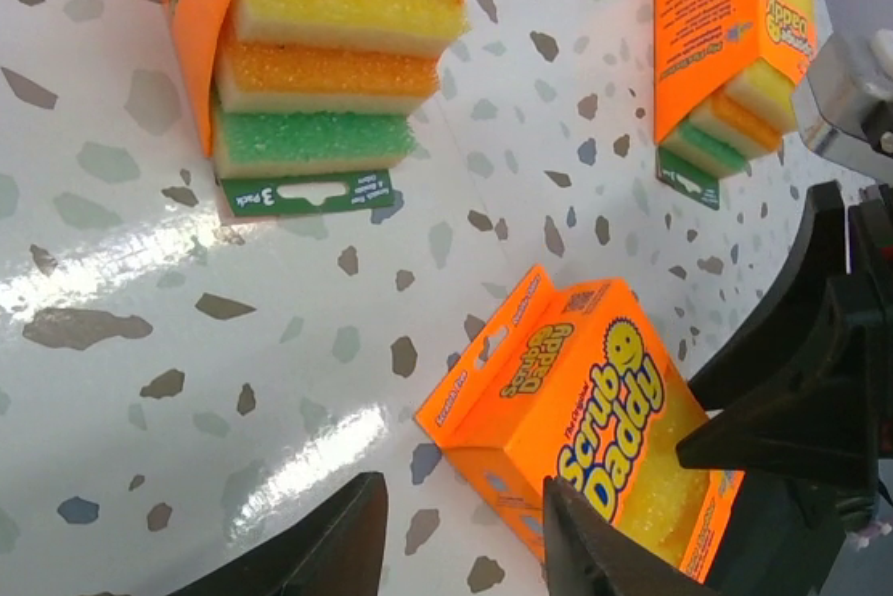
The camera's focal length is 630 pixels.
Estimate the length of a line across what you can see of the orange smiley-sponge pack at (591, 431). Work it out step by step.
True size ≈ 15.4 cm
Edges: (491, 321), (710, 561)
Size in the image = √((710 - 491)² + (561 - 321)²) = 325 px
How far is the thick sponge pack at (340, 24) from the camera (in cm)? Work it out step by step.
True size ≈ 6.8 cm
Edges: (236, 24), (464, 24)
Size in the image = 464 - 236 = 228 px
Depth = focal length × true size / size in the image = 630 × 6.8 / 228 = 18.8 cm
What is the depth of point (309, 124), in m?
0.203
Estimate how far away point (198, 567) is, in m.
0.191
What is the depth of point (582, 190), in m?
0.324
